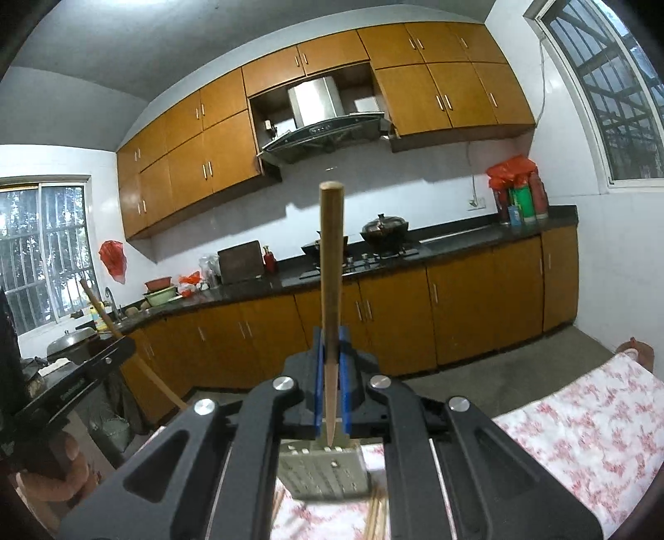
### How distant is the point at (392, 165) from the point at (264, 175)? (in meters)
Just about 0.95 meters.

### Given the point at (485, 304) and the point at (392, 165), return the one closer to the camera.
Looks like the point at (485, 304).

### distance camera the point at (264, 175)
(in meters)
The depth is 1.62 meters.

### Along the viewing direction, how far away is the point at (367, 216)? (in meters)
The camera is 1.88 meters from the point at (367, 216).

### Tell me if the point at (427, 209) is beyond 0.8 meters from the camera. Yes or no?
Yes

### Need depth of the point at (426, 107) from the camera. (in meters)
Close to 1.31 meters.

